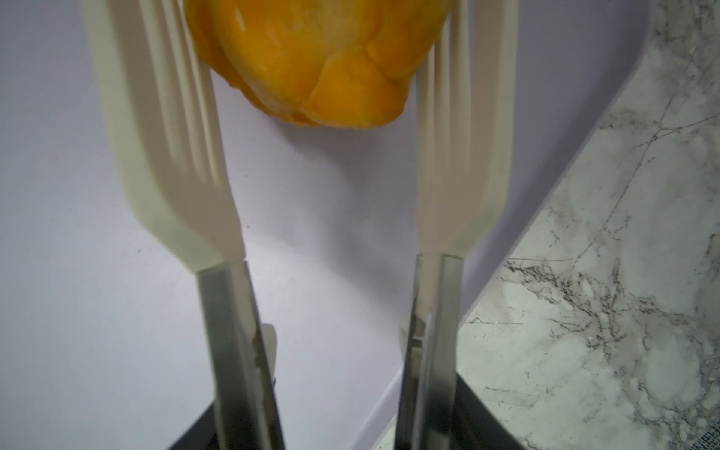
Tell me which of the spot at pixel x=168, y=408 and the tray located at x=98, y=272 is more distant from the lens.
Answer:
The spot at pixel x=168, y=408.
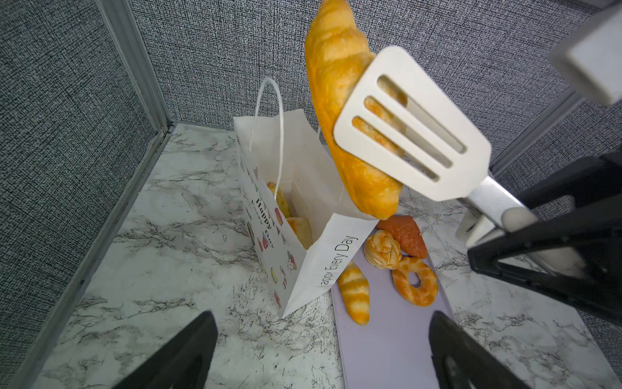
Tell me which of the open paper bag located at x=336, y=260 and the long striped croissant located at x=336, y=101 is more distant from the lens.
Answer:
The open paper bag.
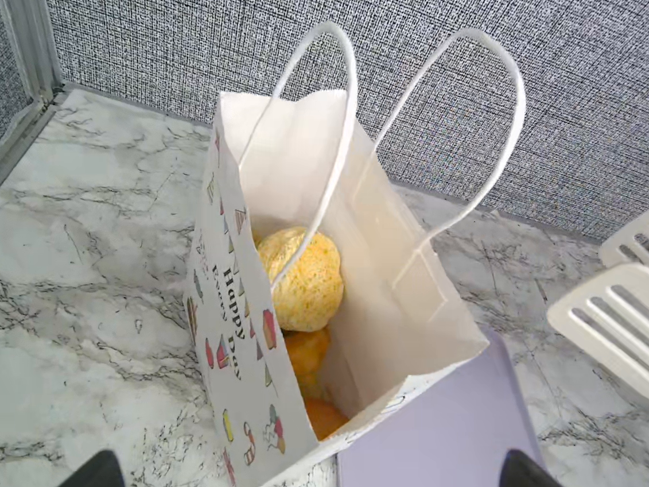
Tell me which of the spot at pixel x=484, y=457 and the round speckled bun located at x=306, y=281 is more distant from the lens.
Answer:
The spot at pixel x=484, y=457.
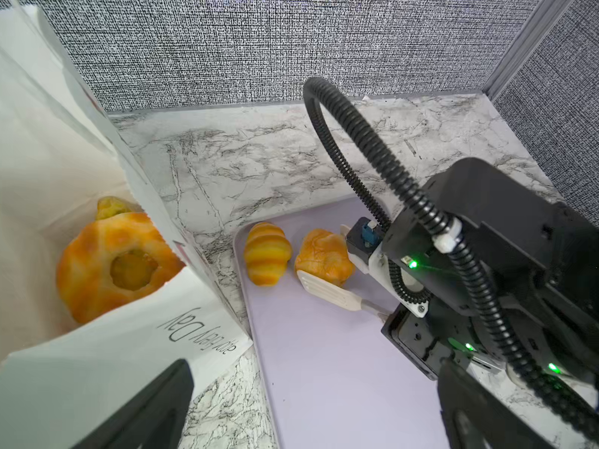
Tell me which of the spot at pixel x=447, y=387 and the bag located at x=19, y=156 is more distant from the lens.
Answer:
The bag located at x=19, y=156.
